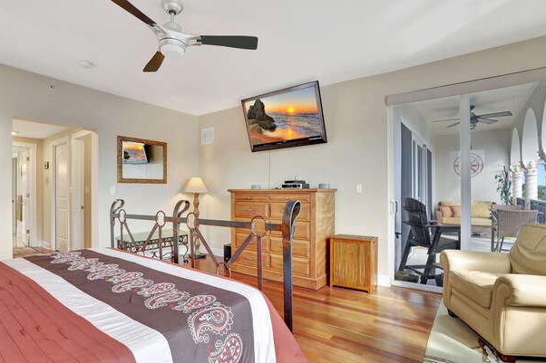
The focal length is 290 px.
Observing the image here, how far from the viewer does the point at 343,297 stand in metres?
3.02

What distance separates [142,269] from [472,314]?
233 cm

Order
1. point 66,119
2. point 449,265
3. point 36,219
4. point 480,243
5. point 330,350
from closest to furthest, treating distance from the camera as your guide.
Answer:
1. point 330,350
2. point 449,265
3. point 480,243
4. point 66,119
5. point 36,219

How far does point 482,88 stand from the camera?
285 centimetres

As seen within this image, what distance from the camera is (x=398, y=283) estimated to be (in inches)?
131

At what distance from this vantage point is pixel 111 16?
7.57 ft

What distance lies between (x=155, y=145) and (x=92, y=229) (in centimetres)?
151

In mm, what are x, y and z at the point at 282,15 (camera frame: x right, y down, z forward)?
(78, -1321, 2291)

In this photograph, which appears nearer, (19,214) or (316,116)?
(316,116)

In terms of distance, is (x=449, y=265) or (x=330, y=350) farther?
(x=449, y=265)

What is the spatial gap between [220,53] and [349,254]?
255 centimetres

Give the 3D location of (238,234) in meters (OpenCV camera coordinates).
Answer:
(-0.46, 0.71, 3.93)

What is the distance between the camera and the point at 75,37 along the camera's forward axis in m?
2.61

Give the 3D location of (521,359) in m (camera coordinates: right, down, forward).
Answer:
(1.63, 1.17, 1.87)

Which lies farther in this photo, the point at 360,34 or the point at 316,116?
the point at 316,116

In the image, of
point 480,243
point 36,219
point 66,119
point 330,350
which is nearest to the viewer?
point 330,350

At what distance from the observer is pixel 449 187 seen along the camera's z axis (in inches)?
125

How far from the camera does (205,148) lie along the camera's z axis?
17.1 ft

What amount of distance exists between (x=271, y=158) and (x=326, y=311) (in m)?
2.33

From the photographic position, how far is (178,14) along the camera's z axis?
2247 mm

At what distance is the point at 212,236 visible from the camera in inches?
201

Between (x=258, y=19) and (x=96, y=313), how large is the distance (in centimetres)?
227

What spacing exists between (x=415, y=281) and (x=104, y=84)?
14.8 feet
